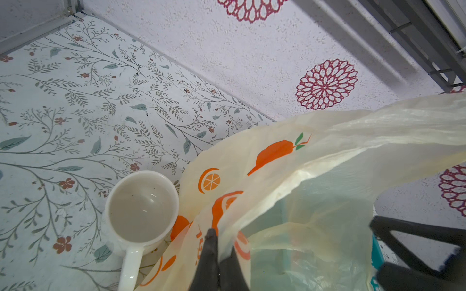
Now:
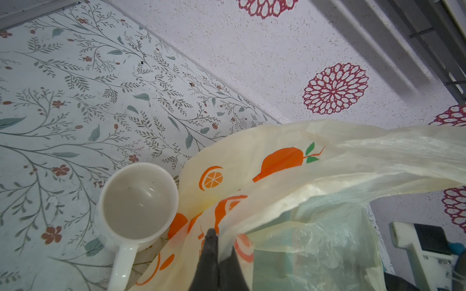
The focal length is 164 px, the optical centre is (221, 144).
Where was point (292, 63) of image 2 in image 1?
[282, 63]
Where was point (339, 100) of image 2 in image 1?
[331, 94]
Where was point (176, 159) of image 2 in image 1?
[175, 164]
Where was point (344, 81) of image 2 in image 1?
[334, 76]
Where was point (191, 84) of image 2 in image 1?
[185, 91]
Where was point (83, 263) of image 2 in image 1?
[93, 269]
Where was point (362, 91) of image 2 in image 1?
[352, 85]
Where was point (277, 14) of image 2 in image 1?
[264, 17]
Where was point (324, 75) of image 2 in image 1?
[314, 72]
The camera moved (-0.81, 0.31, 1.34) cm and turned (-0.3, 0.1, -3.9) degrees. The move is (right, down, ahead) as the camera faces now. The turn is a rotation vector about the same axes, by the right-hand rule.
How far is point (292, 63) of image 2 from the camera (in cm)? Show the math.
Same point in image 1: (282, 63)
Lens distortion: small
Without the rotation = (282, 63) rotated by (0.3, -0.1, 3.9) degrees = (287, 66)
Parallax in x = 287 − 292 = -5 px, too small to triangulate
Depth by eye ≈ 47.4 cm
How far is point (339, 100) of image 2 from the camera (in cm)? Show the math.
Same point in image 1: (331, 94)
Lens distortion: small
Without the rotation = (331, 94) rotated by (0.3, -0.1, 3.9) degrees = (334, 101)
Parallax in x = 334 − 339 = -5 px, too small to triangulate
Depth by eye ≈ 52.1 cm
